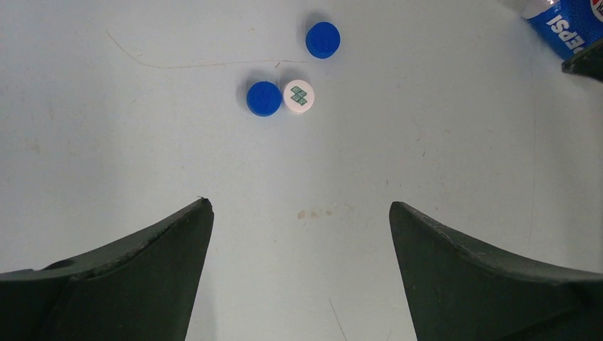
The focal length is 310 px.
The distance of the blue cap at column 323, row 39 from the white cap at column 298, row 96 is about 5.7 cm.
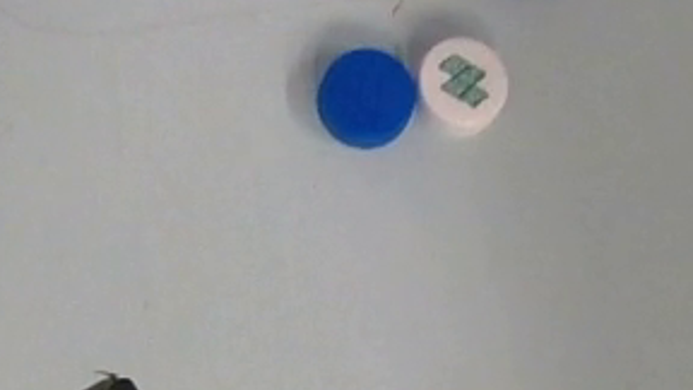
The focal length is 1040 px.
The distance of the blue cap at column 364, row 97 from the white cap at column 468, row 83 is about 3.3 cm.
